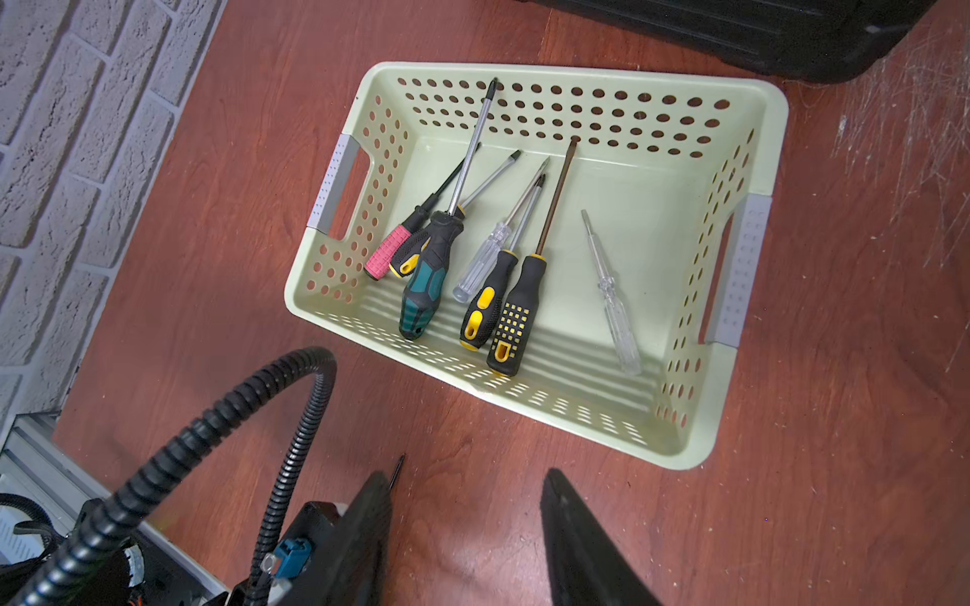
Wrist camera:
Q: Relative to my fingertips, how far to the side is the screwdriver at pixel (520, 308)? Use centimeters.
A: 3.6 centimeters to the right
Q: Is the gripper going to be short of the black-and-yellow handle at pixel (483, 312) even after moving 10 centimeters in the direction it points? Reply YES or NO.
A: YES
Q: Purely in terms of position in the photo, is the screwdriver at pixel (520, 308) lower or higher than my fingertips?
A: higher
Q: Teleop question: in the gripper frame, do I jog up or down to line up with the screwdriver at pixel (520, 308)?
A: down
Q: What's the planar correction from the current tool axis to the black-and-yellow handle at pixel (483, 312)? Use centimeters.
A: 0.7 centimeters to the right / 4.5 centimeters down
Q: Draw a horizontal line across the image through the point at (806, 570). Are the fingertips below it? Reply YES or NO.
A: NO
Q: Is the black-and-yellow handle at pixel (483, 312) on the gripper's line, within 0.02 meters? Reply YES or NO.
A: NO
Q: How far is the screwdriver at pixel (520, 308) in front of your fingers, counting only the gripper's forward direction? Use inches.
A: 6.8 inches
